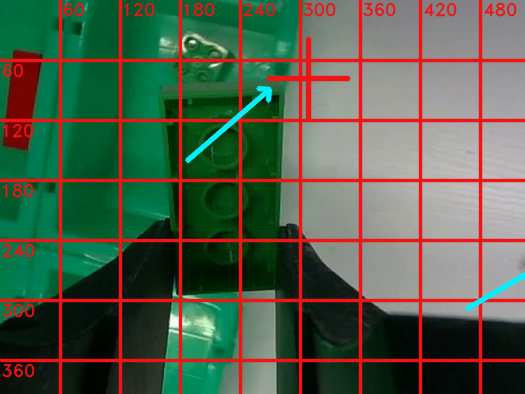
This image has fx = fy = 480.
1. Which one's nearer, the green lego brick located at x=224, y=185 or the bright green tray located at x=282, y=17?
Should be the green lego brick.
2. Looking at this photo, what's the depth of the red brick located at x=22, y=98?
It's about 30.0 cm away.
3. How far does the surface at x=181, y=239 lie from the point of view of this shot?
14.2 cm.
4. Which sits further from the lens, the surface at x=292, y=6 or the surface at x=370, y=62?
The farther one is the surface at x=370, y=62.
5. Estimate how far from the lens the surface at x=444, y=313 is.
34.4 cm.
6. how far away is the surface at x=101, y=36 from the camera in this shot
Around 27.3 cm.
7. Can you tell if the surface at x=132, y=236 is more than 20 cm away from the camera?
Yes.
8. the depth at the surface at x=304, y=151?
Its depth is about 33.3 cm.
